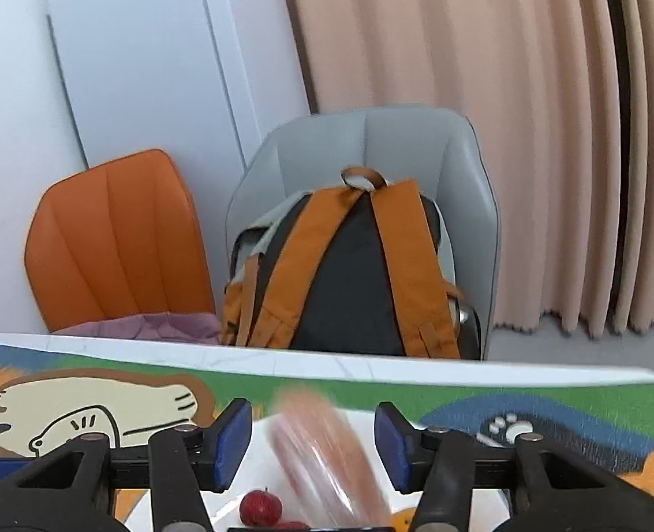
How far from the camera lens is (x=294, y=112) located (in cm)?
119.1

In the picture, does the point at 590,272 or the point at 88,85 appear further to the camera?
the point at 590,272

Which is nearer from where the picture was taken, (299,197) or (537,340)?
(299,197)

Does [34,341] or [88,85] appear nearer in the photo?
[34,341]

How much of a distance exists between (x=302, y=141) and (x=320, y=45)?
2.205 feet

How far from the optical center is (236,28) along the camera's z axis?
33.08 inches

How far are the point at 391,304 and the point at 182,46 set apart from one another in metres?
0.771

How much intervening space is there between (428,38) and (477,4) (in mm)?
193

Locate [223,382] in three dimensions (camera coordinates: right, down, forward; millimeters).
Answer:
(-92, 103, 368)

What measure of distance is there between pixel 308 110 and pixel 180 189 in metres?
0.583

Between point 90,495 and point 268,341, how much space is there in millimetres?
528

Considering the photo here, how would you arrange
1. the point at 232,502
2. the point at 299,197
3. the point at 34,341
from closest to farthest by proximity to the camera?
1. the point at 232,502
2. the point at 34,341
3. the point at 299,197

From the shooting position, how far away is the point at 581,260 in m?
1.288

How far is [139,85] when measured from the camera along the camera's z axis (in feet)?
3.064

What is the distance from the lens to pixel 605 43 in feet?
3.087

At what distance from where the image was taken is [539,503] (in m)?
0.059

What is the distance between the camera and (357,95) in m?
1.295

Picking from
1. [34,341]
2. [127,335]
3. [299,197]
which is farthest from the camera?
[127,335]

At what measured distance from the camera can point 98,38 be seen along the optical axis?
2.921ft

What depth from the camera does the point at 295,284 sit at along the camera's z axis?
0.606 meters

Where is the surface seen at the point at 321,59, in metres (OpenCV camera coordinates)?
(-0.012, -0.656, 1.257)

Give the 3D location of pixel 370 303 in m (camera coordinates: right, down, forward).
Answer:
(0.058, 0.049, 0.564)

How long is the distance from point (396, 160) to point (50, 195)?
0.876 meters
